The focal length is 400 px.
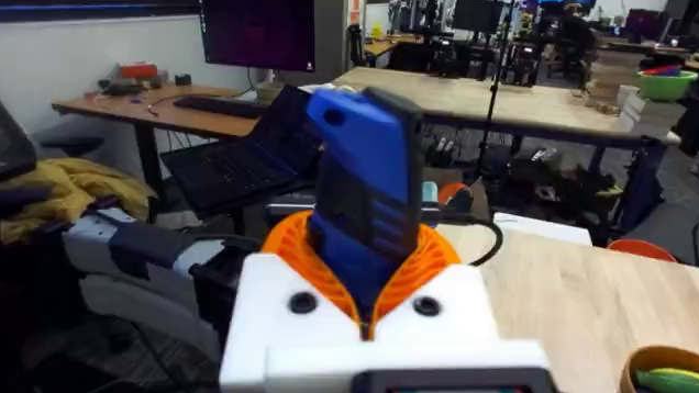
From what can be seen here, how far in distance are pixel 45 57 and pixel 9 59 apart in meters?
0.122

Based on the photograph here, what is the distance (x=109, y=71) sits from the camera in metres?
1.772

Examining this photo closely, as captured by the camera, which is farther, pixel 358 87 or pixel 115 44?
pixel 358 87

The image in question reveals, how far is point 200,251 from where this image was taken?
0.389 m

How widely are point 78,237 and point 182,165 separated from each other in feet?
1.897

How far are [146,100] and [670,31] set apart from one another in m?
6.262

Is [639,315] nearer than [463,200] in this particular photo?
Yes

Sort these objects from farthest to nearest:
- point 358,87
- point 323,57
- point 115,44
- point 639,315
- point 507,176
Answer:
point 323,57
point 507,176
point 358,87
point 115,44
point 639,315

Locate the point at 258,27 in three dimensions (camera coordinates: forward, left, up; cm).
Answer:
(168.2, 38.0, 70.9)

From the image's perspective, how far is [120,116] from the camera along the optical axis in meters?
1.515

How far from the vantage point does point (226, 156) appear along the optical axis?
1000mm

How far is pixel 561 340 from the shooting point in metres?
0.580

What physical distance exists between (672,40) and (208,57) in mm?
5951

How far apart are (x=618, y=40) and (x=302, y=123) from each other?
7.121 ft

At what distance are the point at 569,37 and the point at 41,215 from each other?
5594 millimetres

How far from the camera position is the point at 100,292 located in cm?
42.9

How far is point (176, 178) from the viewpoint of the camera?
0.909 metres

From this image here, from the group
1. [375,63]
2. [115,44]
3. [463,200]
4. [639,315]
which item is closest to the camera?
[639,315]

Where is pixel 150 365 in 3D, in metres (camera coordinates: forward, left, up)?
(1.504, 0.736, -0.624)

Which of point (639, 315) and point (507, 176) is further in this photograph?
point (507, 176)

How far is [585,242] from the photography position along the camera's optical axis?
1.061 metres

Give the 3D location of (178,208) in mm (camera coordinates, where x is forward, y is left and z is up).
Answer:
(2223, 937, -63)

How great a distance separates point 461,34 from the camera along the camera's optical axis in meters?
4.247
